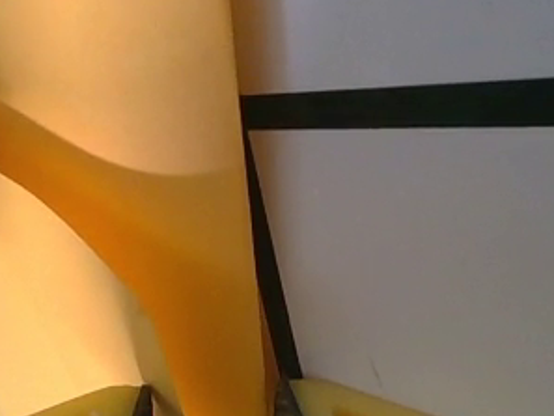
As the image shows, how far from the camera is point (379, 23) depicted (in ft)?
0.220

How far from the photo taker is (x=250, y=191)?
0.284 ft

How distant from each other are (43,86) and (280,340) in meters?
0.048

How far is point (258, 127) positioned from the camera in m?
0.082

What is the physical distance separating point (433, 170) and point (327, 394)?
1.22 inches

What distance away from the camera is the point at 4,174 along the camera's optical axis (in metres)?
0.121

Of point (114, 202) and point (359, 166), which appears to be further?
point (114, 202)

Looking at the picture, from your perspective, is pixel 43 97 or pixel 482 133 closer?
pixel 482 133

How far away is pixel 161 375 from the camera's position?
0.351 ft

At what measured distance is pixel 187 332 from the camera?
9.9cm

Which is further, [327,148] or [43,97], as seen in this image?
[43,97]

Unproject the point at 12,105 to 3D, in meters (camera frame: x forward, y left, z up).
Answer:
(0.109, 0.040, 0.016)

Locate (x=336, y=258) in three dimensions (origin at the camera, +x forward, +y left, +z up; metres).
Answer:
(0.082, -0.006, -0.005)

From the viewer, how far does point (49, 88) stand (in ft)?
0.328

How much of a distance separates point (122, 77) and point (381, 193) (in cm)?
3.6

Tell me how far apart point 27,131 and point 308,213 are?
50 millimetres

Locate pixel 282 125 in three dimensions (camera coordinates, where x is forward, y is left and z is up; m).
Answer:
(0.079, -0.001, 0.009)

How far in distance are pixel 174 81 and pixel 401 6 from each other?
30mm

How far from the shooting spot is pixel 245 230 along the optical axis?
0.283 feet

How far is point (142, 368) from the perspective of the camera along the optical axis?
0.111 meters

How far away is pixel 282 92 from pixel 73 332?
67 mm
